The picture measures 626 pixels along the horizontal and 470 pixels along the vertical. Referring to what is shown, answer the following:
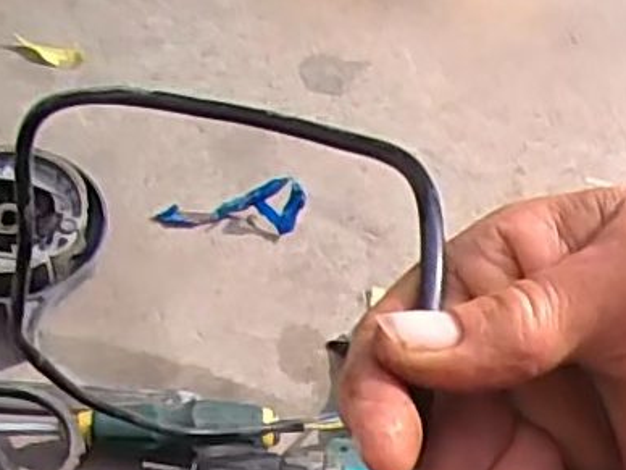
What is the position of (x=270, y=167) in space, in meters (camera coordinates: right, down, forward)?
(-0.032, -0.051, 0.756)

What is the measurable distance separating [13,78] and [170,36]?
0.456ft

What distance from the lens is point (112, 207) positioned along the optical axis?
0.695 metres

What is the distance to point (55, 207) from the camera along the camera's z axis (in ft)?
2.223

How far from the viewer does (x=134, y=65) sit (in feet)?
2.675

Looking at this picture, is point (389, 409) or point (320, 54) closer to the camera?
point (389, 409)

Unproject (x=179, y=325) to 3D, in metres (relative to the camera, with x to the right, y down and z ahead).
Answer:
(-0.090, 0.061, 0.664)

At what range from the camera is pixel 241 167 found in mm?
752

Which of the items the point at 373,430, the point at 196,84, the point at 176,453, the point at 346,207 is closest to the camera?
the point at 373,430

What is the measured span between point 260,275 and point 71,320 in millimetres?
134

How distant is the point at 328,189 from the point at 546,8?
0.355m

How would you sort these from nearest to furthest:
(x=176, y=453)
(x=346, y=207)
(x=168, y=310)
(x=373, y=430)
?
(x=373, y=430) → (x=176, y=453) → (x=168, y=310) → (x=346, y=207)

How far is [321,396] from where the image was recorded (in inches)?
25.49

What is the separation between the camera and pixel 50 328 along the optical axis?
2.138 feet

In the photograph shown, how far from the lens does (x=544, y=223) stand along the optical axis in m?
0.229

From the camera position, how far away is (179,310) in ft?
2.200

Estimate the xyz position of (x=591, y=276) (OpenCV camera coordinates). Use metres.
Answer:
(0.058, 0.009, 0.206)

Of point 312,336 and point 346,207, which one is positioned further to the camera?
point 346,207

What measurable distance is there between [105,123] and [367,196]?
202 millimetres

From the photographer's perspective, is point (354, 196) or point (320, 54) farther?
point (320, 54)

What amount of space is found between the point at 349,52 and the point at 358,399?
2.268 feet

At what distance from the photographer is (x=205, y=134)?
76.0 centimetres

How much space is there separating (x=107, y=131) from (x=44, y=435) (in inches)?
9.74
